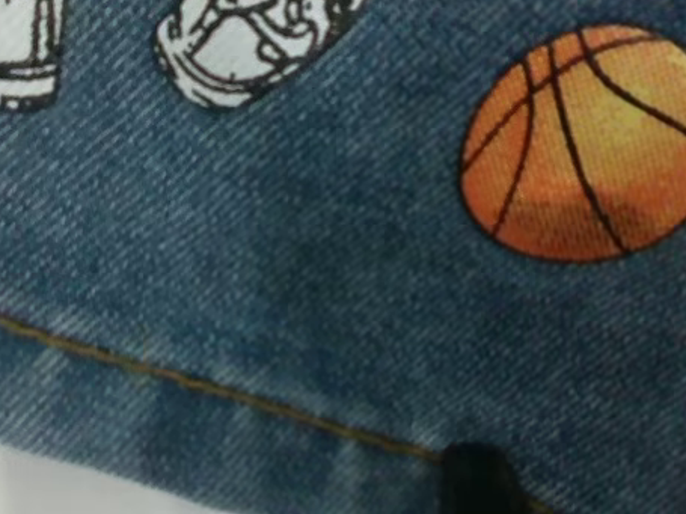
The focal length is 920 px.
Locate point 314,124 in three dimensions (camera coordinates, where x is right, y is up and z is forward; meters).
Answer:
(-0.003, 0.016, 0.113)

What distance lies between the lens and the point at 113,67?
0.11 meters

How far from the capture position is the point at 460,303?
11.8 cm

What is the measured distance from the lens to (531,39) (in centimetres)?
11.1

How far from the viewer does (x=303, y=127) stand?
0.11 m

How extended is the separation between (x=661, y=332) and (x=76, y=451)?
7.6 centimetres

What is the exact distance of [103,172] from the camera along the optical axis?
11.2 centimetres

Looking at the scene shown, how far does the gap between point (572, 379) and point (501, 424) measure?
1.1 cm

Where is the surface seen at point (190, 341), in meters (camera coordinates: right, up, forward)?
(-0.020, -0.011, 0.117)

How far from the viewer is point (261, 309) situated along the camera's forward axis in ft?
0.39

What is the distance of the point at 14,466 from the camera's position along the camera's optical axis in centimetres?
12.4

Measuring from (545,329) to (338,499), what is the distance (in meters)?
0.04

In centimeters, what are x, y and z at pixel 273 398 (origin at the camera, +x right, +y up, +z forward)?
(-0.9, -1.9, 11.9)

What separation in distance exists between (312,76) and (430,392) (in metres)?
0.04

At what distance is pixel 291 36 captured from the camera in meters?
0.11

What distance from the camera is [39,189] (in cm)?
11.2

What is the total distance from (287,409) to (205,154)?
0.114 feet
